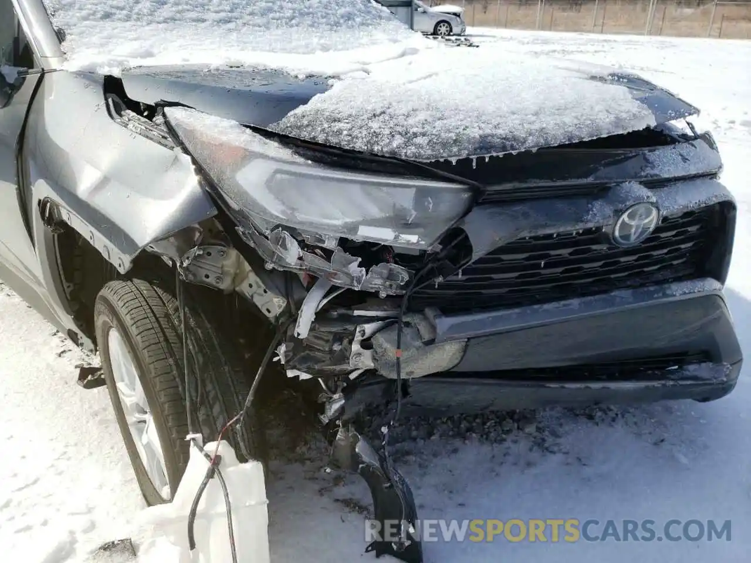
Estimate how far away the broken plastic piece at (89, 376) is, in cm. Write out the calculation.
Edges: (76, 381), (105, 381)
Physical span ≈ 11.8 cm
Span in the image = 105 - 76 = 29 px
Focal length ≈ 640 px
Distance from the camera = focal length * physical span / span in the image = 640 * 11.8 / 29 = 260.4 cm
